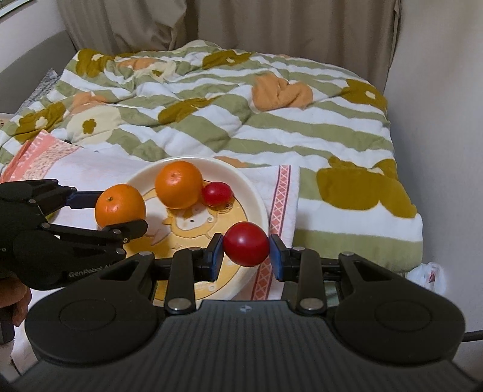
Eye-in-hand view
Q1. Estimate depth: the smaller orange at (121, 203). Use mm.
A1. Around 195 mm.

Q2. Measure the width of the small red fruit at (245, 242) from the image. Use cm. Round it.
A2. Around 3 cm.

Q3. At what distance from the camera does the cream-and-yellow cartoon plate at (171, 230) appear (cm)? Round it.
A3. Around 26 cm.

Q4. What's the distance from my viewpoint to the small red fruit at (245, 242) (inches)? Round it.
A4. Around 5 in.

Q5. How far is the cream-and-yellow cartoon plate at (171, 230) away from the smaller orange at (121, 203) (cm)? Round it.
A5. Around 8 cm.

